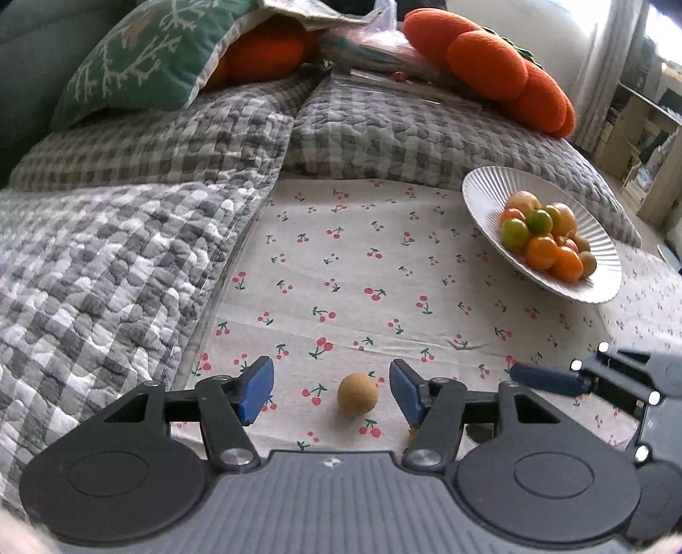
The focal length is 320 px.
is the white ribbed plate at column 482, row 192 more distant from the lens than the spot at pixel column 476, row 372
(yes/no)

Yes.

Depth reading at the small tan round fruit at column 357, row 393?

18.5 cm.

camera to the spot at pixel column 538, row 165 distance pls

33.9 cm.

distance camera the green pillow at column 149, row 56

26.2 cm.

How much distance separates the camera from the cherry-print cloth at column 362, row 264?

27.7 cm.

